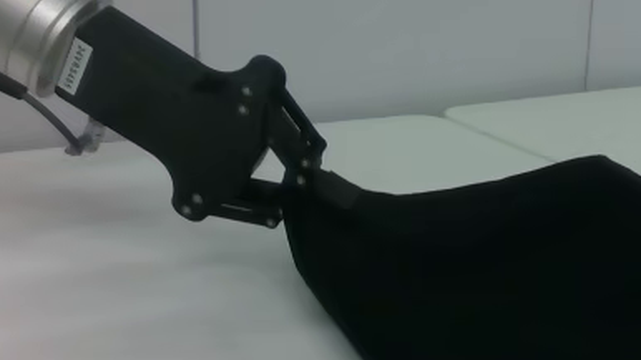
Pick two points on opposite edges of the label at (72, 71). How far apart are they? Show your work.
True size ≈ 2.4 cm
Edge pixels: (65, 90), (84, 44)
Size in pixels = √((84 − 65)² + (90 − 44)²) = 50 px
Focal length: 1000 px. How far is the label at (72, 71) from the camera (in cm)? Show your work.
Distance from the camera = focal length × true size / size in pixels = 1000 × 2.4 / 50 = 48.0 cm
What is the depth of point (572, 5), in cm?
96.5
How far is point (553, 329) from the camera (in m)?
0.46
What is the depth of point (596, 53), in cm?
99.9
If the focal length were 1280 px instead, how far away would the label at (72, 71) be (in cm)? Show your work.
Distance from the camera = focal length × true size / size in pixels = 1280 × 2.4 / 50 = 61.4 cm
